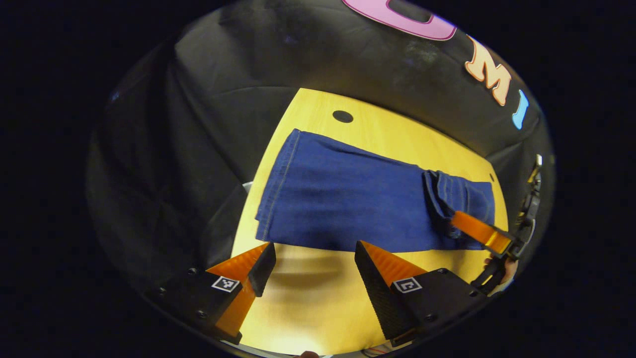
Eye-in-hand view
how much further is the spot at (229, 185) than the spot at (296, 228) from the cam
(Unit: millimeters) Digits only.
423

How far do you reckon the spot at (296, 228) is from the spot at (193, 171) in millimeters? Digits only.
456

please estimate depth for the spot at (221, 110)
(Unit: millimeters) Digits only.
380

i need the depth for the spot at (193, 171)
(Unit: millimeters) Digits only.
407

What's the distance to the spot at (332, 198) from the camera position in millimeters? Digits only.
218

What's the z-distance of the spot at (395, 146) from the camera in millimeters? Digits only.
308

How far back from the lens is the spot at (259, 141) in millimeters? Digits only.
553

